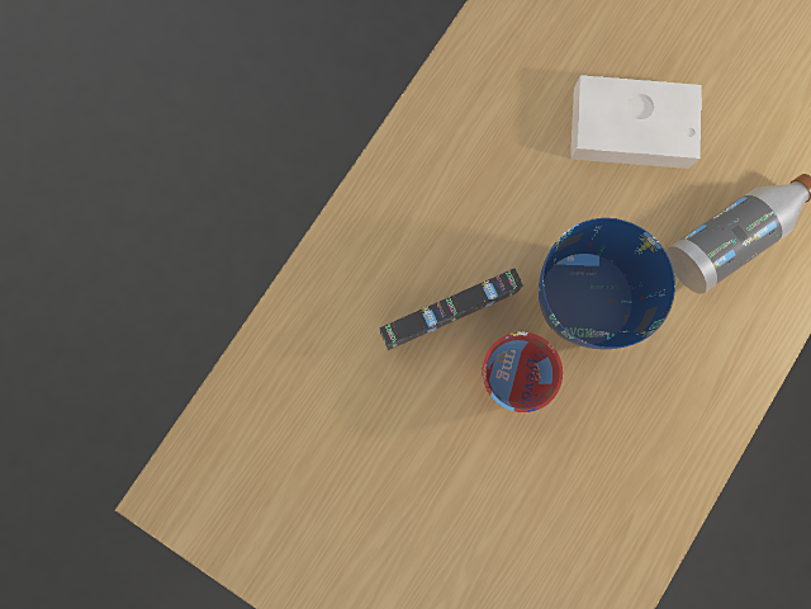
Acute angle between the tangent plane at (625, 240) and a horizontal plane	82 deg
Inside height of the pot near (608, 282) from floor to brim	9.8 cm
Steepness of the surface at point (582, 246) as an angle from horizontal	79 deg
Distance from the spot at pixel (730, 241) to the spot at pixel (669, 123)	15.8 cm
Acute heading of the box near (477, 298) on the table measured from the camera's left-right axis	24 deg
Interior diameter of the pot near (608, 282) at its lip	13.4 cm
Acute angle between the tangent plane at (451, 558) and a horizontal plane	0 deg
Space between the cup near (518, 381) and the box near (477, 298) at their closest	4.4 cm
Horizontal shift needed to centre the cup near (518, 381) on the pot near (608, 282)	12.3 cm
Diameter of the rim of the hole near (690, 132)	1.2 cm
